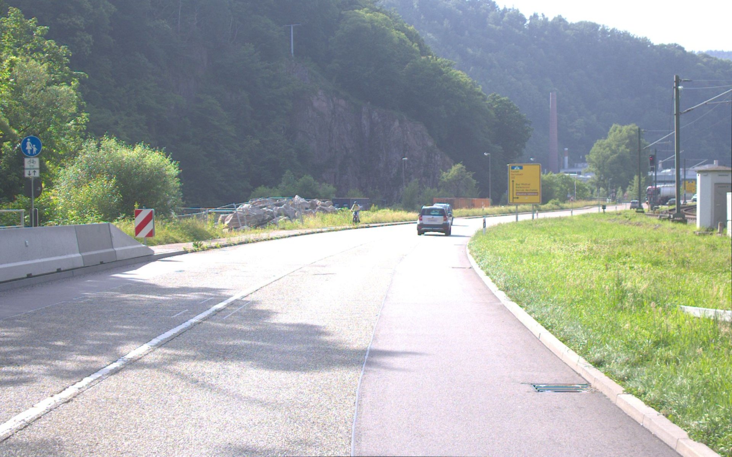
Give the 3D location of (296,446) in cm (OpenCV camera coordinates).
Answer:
(-44, 143, 842)

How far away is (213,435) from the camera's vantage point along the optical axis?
8.64 meters

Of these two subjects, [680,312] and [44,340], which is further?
[680,312]

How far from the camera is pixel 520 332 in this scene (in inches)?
628

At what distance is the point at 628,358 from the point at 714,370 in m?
1.31

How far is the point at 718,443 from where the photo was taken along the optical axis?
811cm

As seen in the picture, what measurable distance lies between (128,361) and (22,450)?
4.58 m

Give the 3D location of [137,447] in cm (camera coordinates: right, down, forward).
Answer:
(-143, 141, 829)

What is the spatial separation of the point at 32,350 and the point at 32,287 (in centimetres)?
962

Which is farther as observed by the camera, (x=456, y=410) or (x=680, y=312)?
(x=680, y=312)

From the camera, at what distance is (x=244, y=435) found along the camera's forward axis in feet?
28.7

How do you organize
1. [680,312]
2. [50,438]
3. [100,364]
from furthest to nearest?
[680,312]
[100,364]
[50,438]

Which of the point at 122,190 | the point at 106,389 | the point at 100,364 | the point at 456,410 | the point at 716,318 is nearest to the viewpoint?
the point at 456,410

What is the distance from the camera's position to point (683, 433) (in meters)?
8.49

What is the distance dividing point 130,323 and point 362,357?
4343mm

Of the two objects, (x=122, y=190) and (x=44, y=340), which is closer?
(x=44, y=340)

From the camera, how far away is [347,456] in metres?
8.05

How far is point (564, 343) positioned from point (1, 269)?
36.2ft

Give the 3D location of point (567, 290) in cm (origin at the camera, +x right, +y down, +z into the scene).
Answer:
(317, 102, 2027)

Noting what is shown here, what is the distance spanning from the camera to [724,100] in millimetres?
66598

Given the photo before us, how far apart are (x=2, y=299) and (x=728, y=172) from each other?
38499 mm

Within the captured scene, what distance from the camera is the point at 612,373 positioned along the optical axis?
454 inches

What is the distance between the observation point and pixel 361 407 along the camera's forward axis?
9994mm
